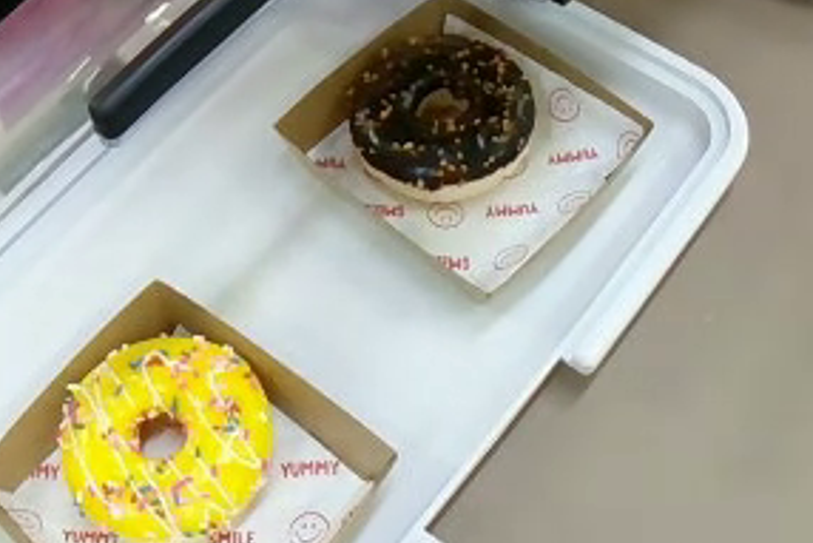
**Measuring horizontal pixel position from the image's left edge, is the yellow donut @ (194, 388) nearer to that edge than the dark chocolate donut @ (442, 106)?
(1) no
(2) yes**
2

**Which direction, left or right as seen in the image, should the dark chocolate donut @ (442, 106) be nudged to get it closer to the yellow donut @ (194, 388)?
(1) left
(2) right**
1

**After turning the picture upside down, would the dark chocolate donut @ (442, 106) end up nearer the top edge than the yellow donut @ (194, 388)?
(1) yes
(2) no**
2

